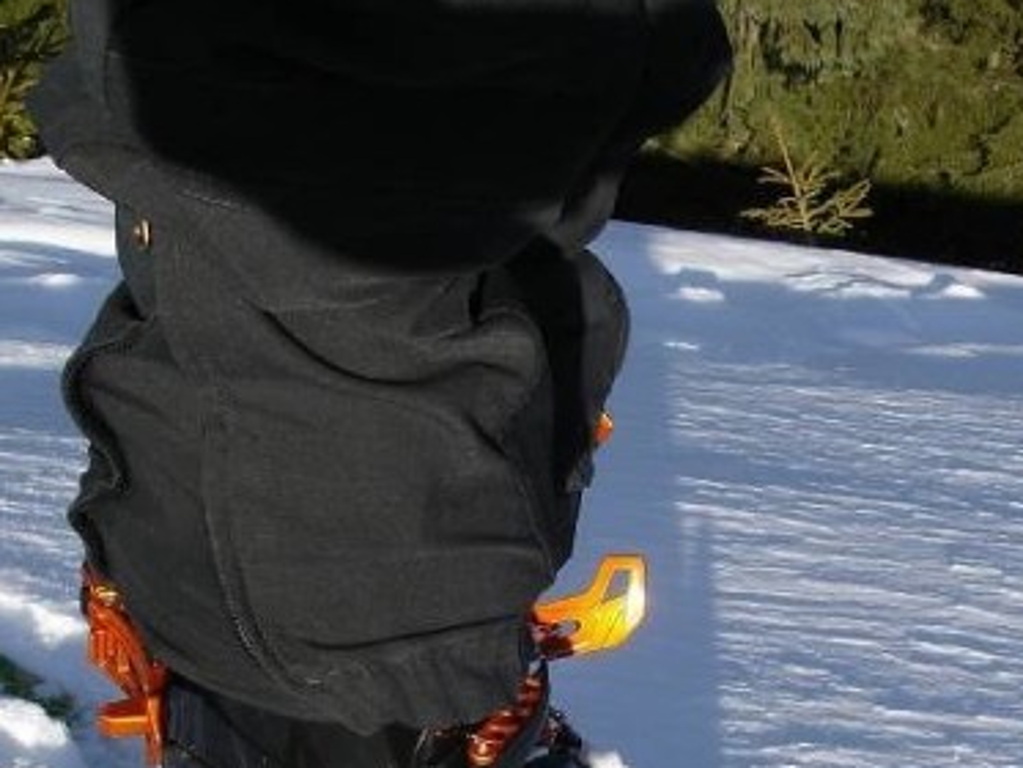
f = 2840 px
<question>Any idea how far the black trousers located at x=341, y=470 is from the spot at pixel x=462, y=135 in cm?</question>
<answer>13 cm</answer>
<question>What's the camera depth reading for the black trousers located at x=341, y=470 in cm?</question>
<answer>103 cm</answer>
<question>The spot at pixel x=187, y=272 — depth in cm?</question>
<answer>103 cm</answer>
